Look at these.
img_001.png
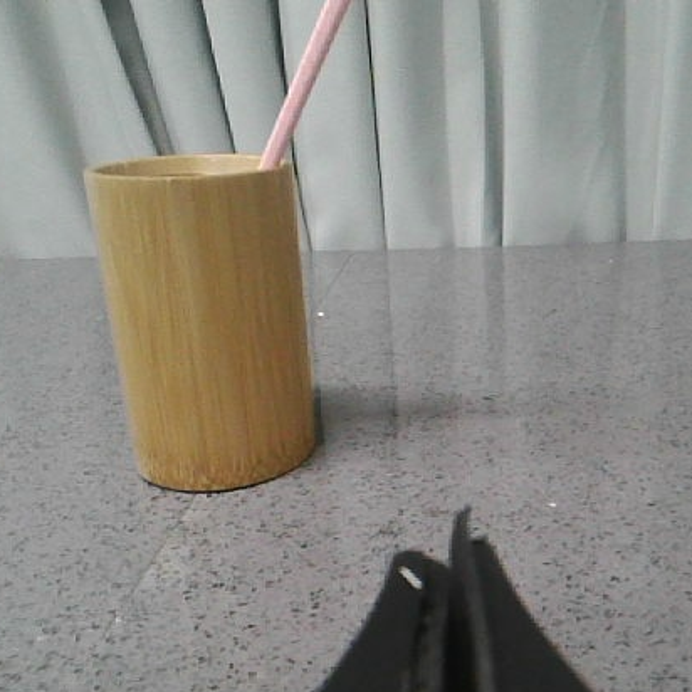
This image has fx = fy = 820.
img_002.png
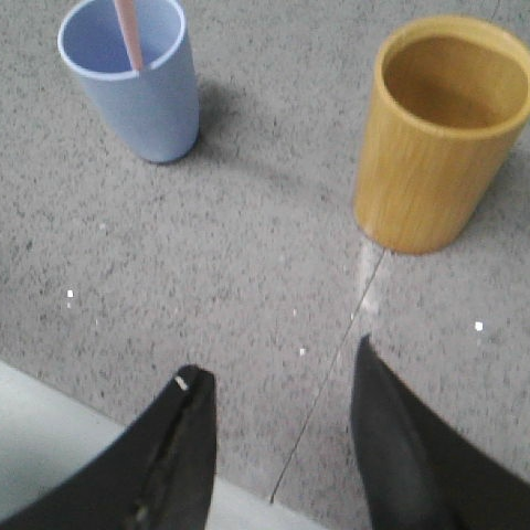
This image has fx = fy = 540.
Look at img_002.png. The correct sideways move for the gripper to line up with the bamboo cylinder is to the right.
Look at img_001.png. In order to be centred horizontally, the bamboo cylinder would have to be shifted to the right.
